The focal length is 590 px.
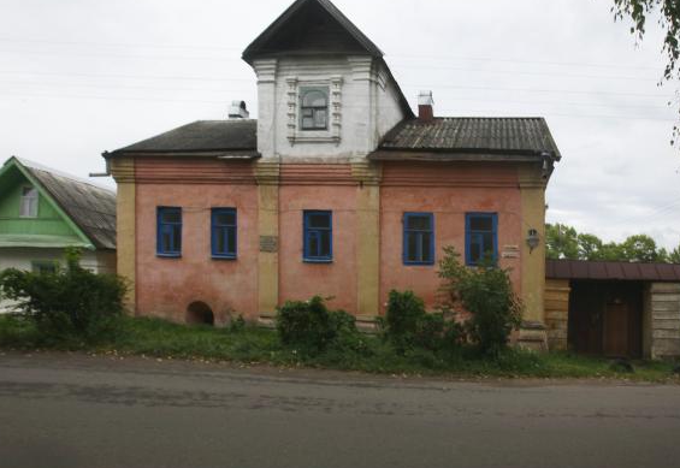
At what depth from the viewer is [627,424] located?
681cm

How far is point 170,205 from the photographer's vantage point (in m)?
15.2

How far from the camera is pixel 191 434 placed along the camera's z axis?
5.76m

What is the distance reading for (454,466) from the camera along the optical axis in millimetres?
5031

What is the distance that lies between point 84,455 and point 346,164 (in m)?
10.2

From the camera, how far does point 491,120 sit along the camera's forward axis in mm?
17126

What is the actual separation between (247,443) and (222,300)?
9686 mm

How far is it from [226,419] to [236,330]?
7666 mm

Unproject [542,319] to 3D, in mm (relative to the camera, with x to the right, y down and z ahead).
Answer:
(4701, 1980, 13688)

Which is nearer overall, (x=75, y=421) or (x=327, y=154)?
(x=75, y=421)

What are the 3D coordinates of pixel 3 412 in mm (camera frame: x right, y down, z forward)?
(-3708, 1957, 6558)

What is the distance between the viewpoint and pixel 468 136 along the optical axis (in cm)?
1523

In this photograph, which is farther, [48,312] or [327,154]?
[327,154]

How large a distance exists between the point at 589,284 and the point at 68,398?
13.3 meters

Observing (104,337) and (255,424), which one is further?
(104,337)

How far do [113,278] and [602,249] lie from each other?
68.1 meters

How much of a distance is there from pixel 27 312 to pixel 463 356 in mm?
8273

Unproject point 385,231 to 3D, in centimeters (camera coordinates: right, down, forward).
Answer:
(112, -6, 1435)

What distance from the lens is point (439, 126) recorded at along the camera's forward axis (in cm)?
1658

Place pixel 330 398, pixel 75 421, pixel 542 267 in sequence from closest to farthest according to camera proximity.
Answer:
1. pixel 75 421
2. pixel 330 398
3. pixel 542 267

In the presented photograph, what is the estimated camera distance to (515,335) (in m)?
13.7

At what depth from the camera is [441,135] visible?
15.5 metres

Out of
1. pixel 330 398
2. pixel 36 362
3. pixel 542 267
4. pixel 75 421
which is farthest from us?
pixel 542 267
